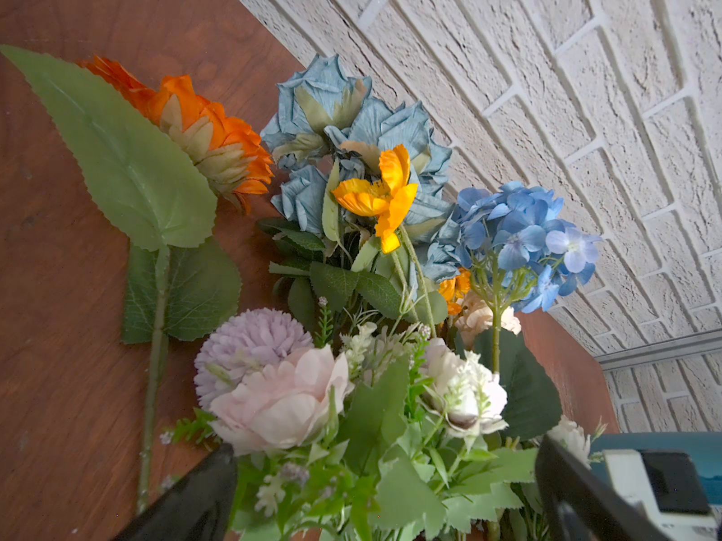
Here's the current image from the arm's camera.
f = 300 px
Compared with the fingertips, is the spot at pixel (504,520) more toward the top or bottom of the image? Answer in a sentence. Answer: The spot at pixel (504,520) is closer to the bottom edge than the fingertips.
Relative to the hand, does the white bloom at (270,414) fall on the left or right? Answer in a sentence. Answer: To grasp the white bloom at (270,414), the jaws have to slide left.
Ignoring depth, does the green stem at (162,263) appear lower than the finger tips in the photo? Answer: No.
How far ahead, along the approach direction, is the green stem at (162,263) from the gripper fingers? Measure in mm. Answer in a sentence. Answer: The forward distance from the fingertips along the approach axis to the green stem at (162,263) is 95 mm.
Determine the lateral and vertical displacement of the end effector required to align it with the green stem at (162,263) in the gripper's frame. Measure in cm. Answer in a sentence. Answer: The sideways and vertical offset from the gripper's axis to the green stem at (162,263) is 12.3 cm left and 2.1 cm up.
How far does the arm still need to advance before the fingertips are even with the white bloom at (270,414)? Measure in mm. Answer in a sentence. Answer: Only counting the approach direction, the white bloom at (270,414) is forward of the fingertip plane by 24 mm.
